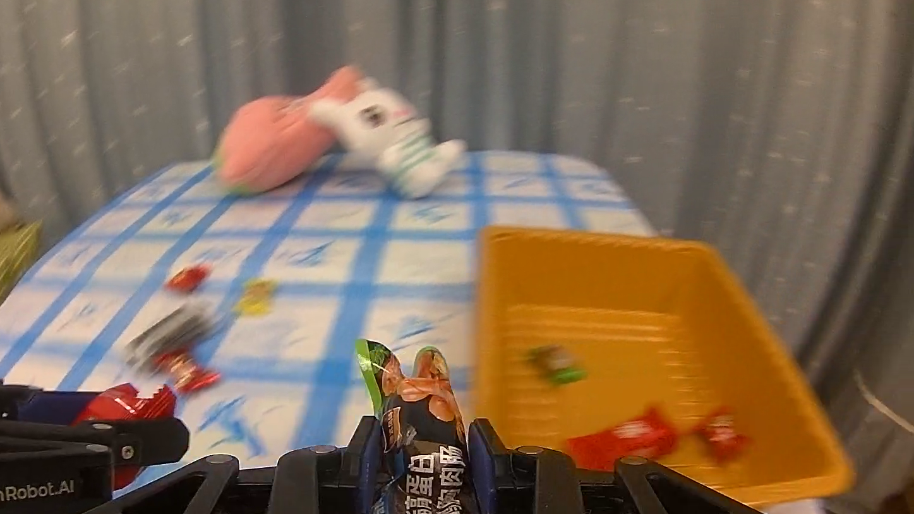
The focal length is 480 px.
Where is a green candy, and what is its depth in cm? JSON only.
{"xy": [555, 367], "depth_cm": 32.6}
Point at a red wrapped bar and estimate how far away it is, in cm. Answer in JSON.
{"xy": [625, 438], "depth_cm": 25.3}
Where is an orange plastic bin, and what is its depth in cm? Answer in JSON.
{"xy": [653, 283], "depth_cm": 38.4}
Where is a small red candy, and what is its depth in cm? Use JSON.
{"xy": [722, 430], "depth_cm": 25.9}
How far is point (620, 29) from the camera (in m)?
0.672
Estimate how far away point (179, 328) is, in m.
0.355
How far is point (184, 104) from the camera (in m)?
0.771
